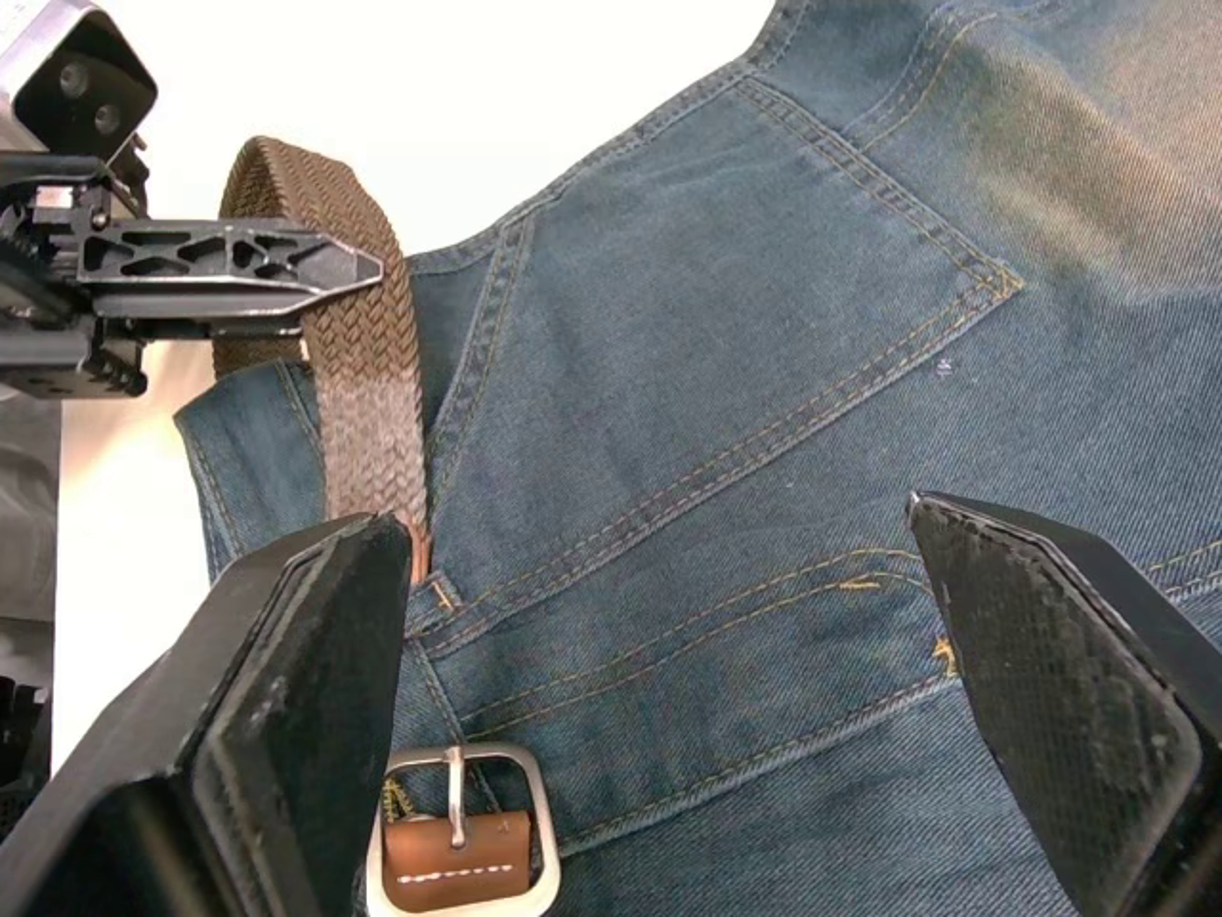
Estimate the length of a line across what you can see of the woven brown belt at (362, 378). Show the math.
Physical size ≈ 14.7 cm
Opposite edges: (279, 141), (429, 567)
Size in the image = √((429 − 279)² + (567 − 141)²) = 452 px
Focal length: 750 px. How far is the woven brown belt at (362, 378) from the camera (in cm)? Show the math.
Depth = focal length × physical size ÷ size in the image = 750 × 14.7 ÷ 452 = 24.4 cm
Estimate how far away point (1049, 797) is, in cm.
7.4
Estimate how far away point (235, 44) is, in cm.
46.6
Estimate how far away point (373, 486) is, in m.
0.234
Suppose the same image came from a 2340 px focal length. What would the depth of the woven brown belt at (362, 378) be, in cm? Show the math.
Depth = focal length × physical size ÷ size in the image = 2340 × 14.7 ÷ 452 = 76.1 cm
